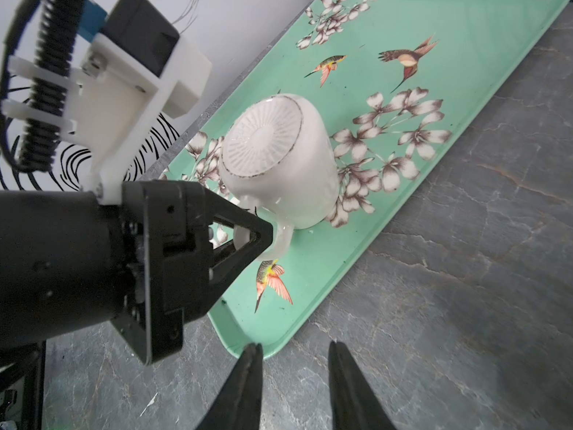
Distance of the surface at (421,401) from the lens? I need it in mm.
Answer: Approximately 157mm.
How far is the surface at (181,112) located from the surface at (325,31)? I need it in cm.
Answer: Approximately 31.8cm.
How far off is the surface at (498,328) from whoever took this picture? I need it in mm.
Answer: Approximately 154mm.
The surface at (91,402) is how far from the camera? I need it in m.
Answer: Approximately 0.284m.
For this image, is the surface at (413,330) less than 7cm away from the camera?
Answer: No.
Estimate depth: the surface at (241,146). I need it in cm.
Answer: Approximately 19.3cm.
